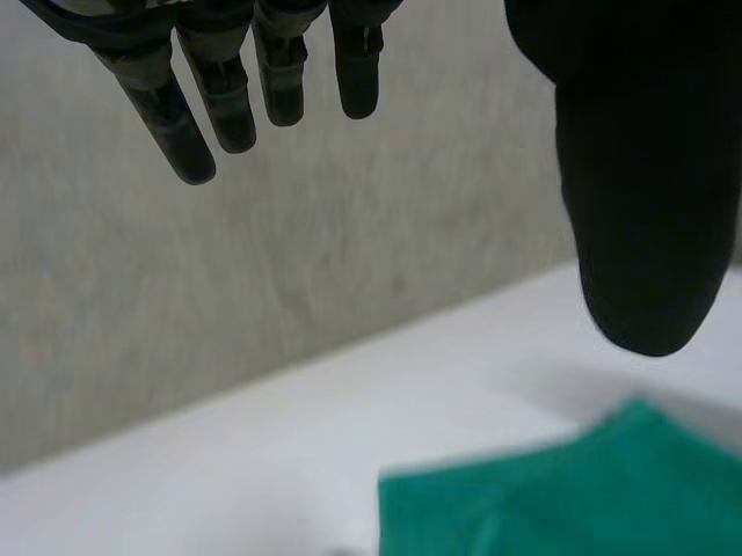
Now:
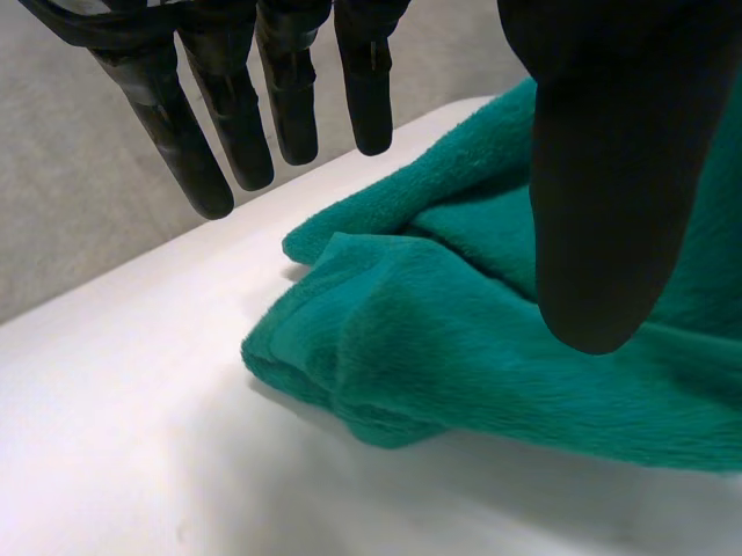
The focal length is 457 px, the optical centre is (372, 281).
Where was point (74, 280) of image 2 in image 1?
[203, 395]
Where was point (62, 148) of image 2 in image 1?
[222, 280]
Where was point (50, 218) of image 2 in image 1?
[198, 337]
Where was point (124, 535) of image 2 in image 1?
out of view
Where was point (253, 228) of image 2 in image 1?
[371, 376]
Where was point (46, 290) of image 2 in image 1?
[179, 400]
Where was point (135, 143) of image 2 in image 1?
[281, 279]
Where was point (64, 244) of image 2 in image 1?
[203, 361]
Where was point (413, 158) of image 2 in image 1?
[539, 326]
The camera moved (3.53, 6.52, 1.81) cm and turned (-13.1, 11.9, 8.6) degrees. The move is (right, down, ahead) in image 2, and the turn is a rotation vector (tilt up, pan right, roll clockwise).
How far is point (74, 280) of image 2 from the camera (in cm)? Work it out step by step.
In image 1: (203, 395)
Lens distortion: small
Corrected for the turn = (203, 395) rotated by (13.1, -11.9, -8.6) degrees = (107, 327)
Parallax in y = 327 - 280 = 47 px
Pixels from centre = 327 - 281 = 46 px
Depth = (focal length * move down - pixels from centre * move ahead) / parallax = (457 * 6.52 - 46 * 1.81) / 47 = (2979.64 - 83.26) / 47 = 2896.38 / 47 = 61.6 cm
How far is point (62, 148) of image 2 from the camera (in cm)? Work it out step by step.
In image 1: (222, 280)
Lens distortion: small
Corrected for the turn = (222, 280) rotated by (13.1, -11.9, -8.6) degrees = (96, 202)
Parallax in y = 202 - 148 = 54 px
Pixels from centre = 202 - 281 = -79 px
Depth = (focal length * move down - pixels from centre * move ahead) / parallax = (457 * 6.52 - (-79) * 1.81) / 54 = (2979.64 - (-142.99)) / 54 = 3122.63 / 54 = 57.8 cm
